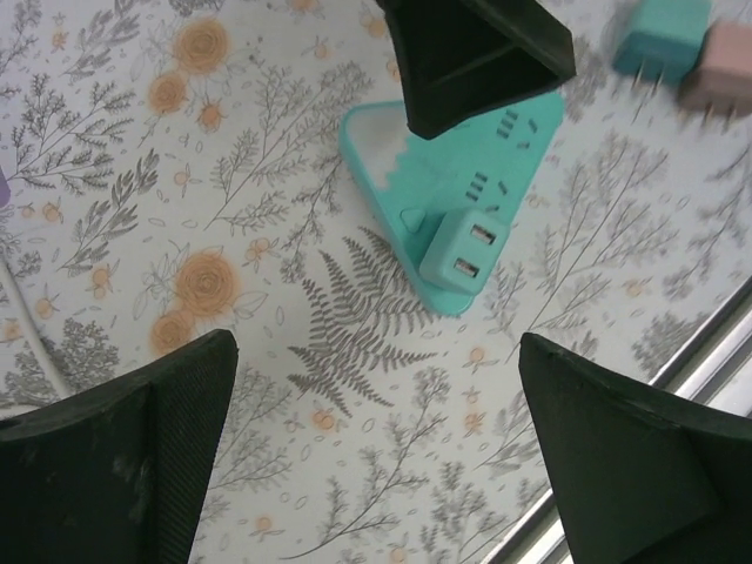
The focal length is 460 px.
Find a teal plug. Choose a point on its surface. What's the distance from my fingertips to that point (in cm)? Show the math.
Where the fingertips would meet: at (375, 341), depth ≈ 14.9 cm
Teal plug: at (468, 241), depth ≈ 22.2 cm
Forward = object depth - fingertip depth = 22.2 - 14.9 = 7.3 cm
Right of the fingertips ≈ 4.5 cm
Down from the fingertips ≈ -3.9 cm
Straight-line distance = √(forward² + right² + down²) = √(7.3² + 4.5² + (-3.9)²) = 9.4 cm
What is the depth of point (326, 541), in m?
0.296
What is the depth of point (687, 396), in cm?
28.3
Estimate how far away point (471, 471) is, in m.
0.291
